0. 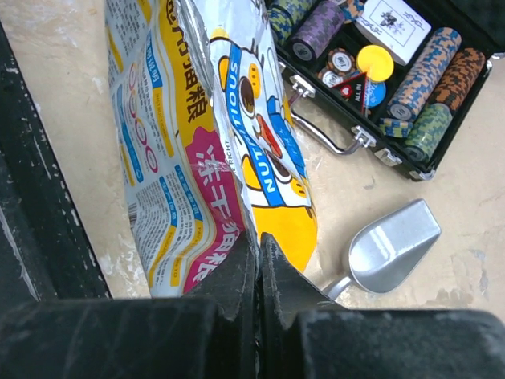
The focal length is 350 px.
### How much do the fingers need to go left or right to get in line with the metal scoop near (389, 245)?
From here, 160 mm to the right.

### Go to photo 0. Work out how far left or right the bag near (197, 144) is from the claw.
Looks like 30 mm to the left.

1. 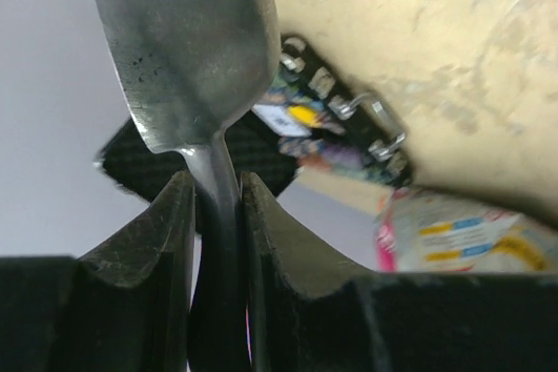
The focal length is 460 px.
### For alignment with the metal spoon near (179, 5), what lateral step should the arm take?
Roughly 7 mm to the left.

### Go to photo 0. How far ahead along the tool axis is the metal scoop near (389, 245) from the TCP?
Around 170 mm forward.

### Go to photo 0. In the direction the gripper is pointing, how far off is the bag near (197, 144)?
51 mm from the fingertips.

